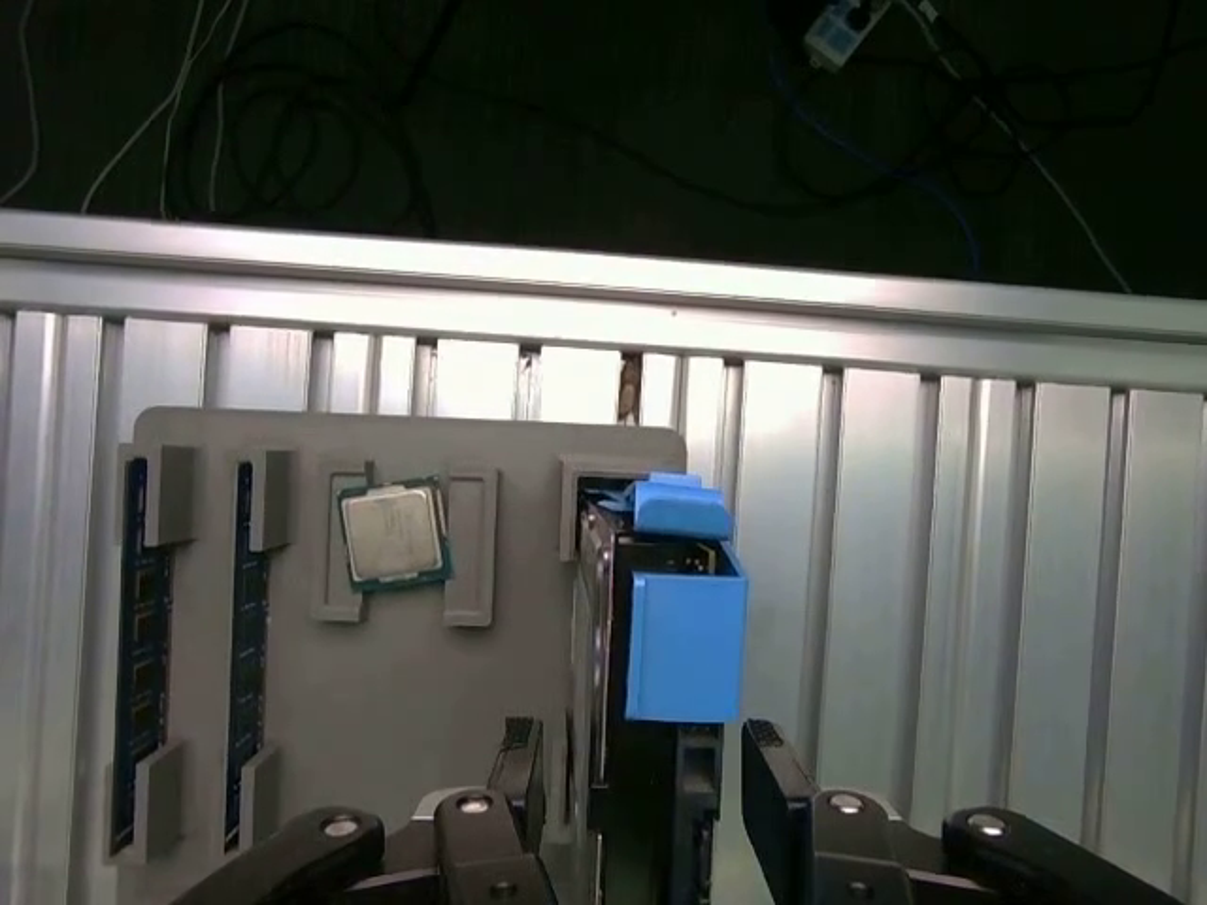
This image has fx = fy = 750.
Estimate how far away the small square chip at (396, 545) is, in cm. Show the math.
True size ≈ 3.6 cm
Edges: (388, 485), (402, 584)
Size in pixels = √((402 - 388)² + (584 - 485)²) = 100 px
Depth = focal length · true size / size in pixels = 750 · 3.6 / 100 = 27.0 cm
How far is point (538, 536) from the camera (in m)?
0.28
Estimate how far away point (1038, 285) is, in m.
1.16
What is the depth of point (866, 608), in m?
0.29
